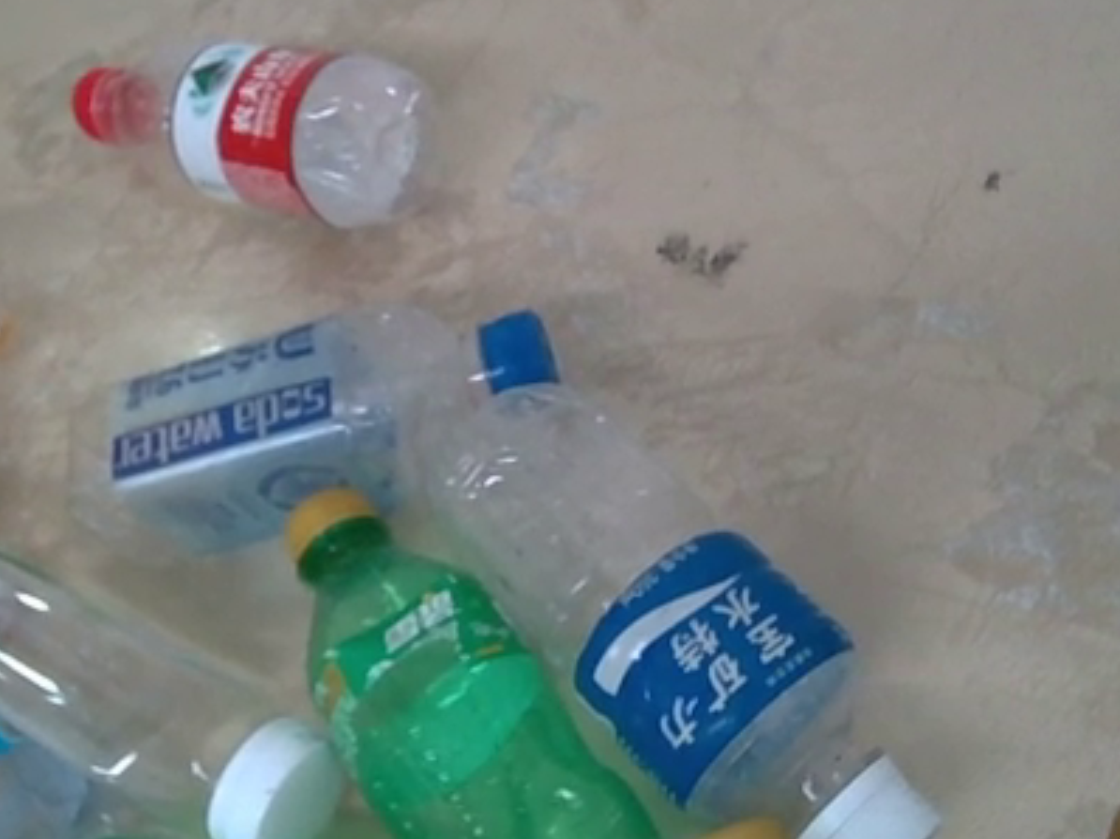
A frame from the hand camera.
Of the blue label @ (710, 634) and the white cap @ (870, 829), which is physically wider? the blue label
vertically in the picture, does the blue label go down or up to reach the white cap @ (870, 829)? down
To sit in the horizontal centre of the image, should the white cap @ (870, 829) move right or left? left
